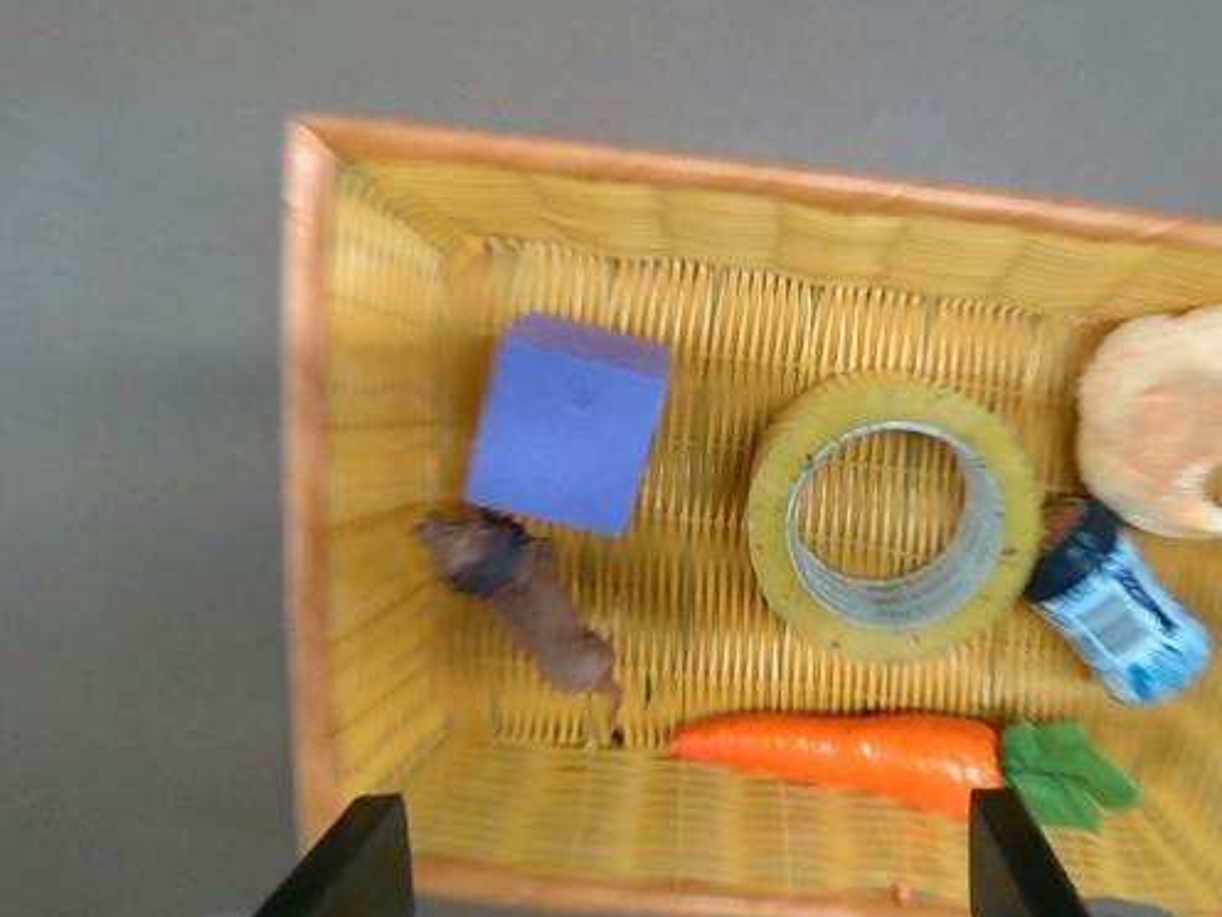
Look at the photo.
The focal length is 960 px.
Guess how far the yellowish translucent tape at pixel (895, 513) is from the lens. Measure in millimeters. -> 411
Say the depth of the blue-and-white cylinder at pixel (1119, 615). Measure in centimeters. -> 37.6
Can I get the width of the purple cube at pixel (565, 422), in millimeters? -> 60
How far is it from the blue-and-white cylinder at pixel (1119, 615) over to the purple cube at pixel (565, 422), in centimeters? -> 22.7
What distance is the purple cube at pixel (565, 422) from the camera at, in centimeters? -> 33.6
